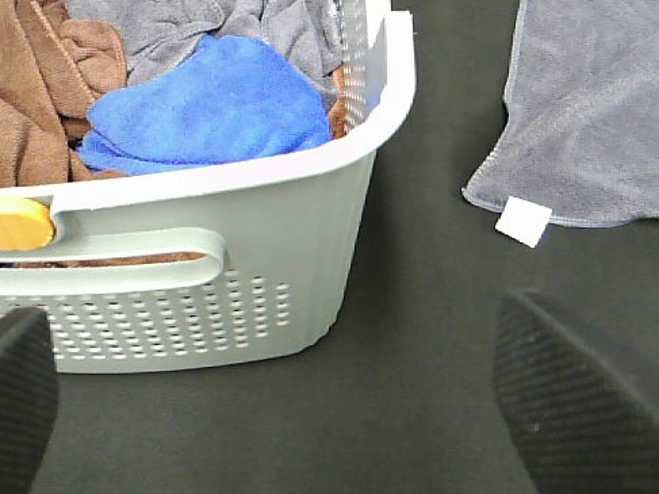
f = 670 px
From the jaws, how far left or right is the grey perforated basket at pixel (242, 282)?
=> That's 8 mm left.
what's the forward distance to the grey perforated basket at pixel (242, 282) from the fingertips along the tool axis
=> 139 mm from the fingertips.
